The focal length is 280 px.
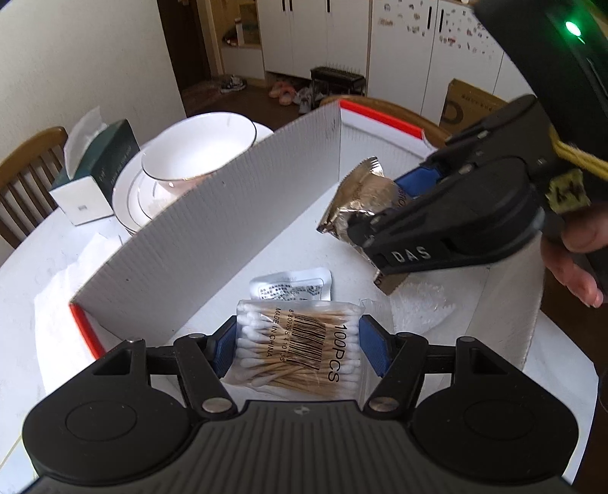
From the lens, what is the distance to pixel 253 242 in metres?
0.258

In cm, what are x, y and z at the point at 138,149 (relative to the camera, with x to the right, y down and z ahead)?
(-26.5, -16.8, 38.8)

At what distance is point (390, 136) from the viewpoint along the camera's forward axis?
0.234m

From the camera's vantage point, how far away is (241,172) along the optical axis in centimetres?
20.1

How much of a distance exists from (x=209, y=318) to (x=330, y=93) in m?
2.091

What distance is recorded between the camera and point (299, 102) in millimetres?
1930

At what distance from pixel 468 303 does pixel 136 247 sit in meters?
0.273

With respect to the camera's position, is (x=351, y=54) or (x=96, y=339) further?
(x=351, y=54)

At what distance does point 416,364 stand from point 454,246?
0.146 feet

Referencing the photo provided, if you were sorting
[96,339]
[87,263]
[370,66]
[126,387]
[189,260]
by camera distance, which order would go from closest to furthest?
[126,387] → [96,339] → [189,260] → [87,263] → [370,66]

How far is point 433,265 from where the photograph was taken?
4.17 inches

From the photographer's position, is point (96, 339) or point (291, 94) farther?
point (291, 94)

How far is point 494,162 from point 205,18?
3077mm

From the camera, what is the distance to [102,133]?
1.041 ft

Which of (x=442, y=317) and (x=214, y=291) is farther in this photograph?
(x=214, y=291)

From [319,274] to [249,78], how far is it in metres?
2.718

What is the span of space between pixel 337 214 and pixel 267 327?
0.311 feet

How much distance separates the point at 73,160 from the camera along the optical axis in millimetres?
263

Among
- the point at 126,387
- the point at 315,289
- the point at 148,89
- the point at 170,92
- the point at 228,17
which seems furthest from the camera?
the point at 228,17

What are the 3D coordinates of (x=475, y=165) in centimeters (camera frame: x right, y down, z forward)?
(7.9, -4.0, 10.7)

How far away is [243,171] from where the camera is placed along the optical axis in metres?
0.203

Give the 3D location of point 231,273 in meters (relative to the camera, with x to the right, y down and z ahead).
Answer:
(-0.064, 0.019, 0.255)

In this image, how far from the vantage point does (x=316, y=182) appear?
0.291 m
